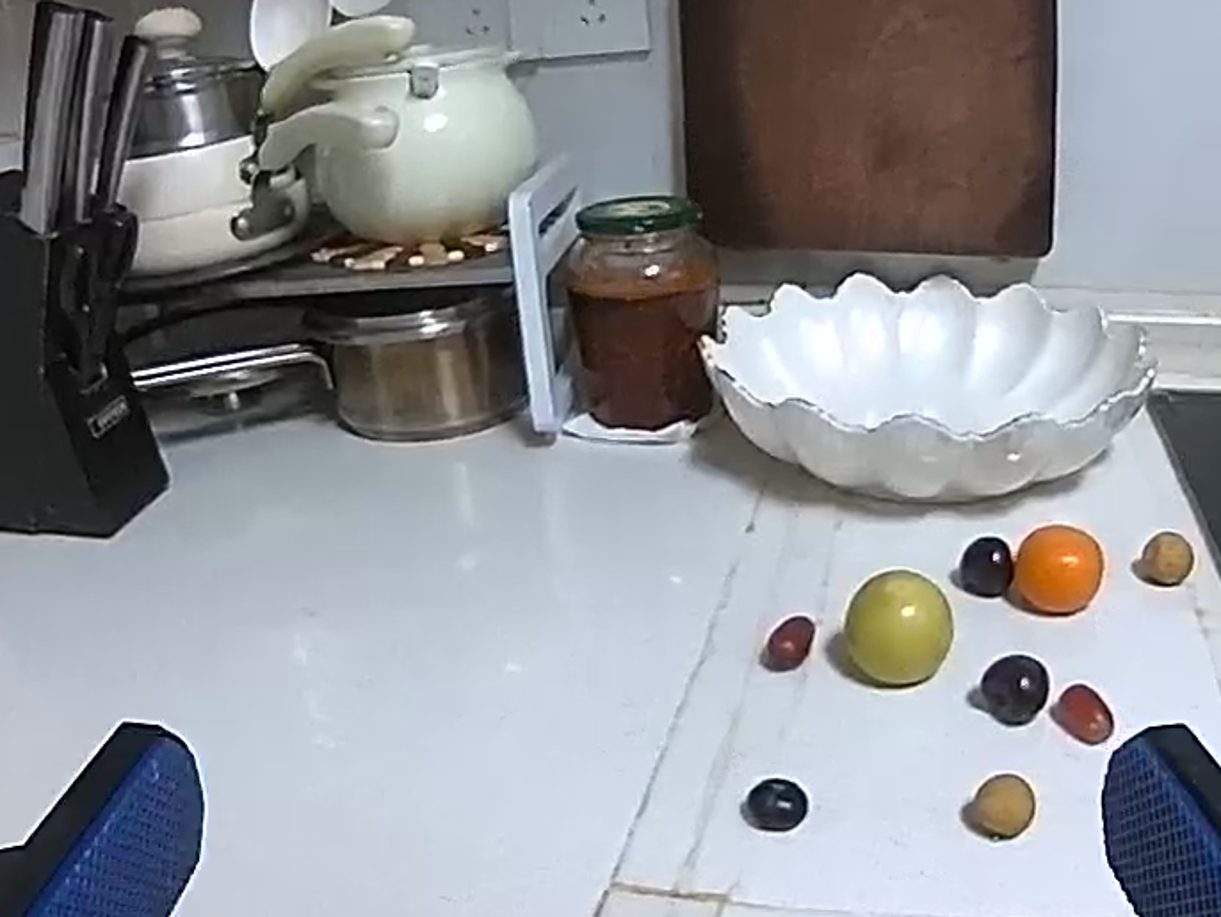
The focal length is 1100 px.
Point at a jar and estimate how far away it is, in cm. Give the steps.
Pixel: (639, 282)
Edges: (642, 198), (642, 430)
Size in pixels = 430 - 198 = 232 px
Real size ≈ 15.2 cm
Distance = focal length * real size / size in pixels = 1100 * 15.2 / 232 = 72.1 cm
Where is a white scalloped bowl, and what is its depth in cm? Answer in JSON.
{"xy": [965, 387], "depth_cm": 74.7}
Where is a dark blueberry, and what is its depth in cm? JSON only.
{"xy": [1015, 684], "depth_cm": 41.6}
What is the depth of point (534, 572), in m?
0.57
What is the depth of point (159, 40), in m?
0.71
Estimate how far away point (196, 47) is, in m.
0.78
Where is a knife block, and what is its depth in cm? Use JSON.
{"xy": [36, 426], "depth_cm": 60.8}
